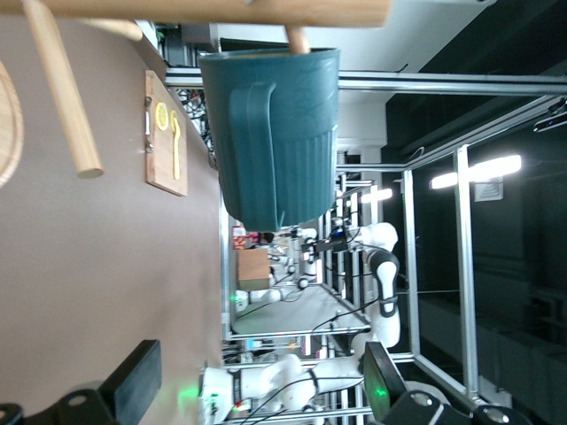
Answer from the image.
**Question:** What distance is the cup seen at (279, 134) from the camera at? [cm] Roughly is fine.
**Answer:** approximately 18 cm

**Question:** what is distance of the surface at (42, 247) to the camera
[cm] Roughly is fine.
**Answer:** approximately 36 cm

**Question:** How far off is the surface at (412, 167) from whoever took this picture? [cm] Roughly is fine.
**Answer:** approximately 204 cm

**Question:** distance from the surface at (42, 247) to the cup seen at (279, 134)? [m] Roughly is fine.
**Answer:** approximately 0.32 m

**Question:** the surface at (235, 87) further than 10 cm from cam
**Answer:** yes

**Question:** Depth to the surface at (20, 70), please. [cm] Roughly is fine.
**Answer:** approximately 34 cm

